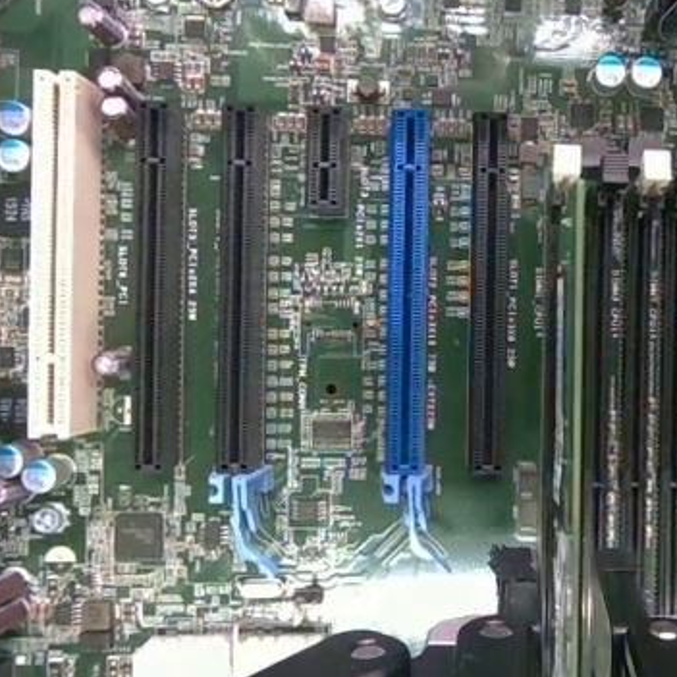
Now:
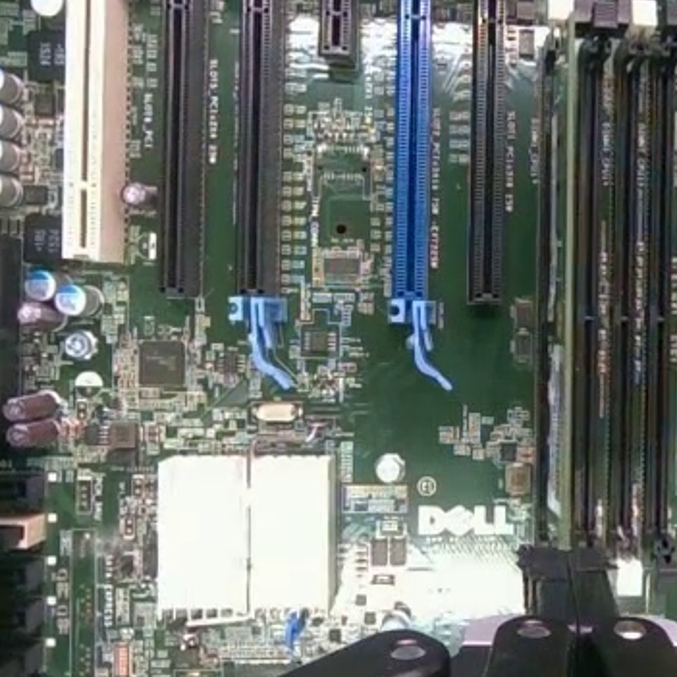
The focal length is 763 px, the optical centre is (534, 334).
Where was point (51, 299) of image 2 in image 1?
[17, 476]
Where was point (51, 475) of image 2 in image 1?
[19, 658]
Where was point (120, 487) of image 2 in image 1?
[94, 669]
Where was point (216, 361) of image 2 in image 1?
[197, 533]
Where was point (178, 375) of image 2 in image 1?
[156, 548]
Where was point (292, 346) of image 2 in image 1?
[278, 516]
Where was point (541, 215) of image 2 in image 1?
[545, 371]
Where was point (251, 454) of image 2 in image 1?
[235, 631]
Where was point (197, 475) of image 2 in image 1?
[177, 656]
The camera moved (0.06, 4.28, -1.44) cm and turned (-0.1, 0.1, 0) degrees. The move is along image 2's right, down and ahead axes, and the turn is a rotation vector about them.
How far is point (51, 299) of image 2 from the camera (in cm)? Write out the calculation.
Match in image 1: (17, 476)
Lens distortion: too large to triangulate
Depth by eye ≈ 19.7 cm
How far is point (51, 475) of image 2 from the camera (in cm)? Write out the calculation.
Match in image 1: (19, 658)
Lens distortion: too large to triangulate
Depth by eye ≈ 20.2 cm
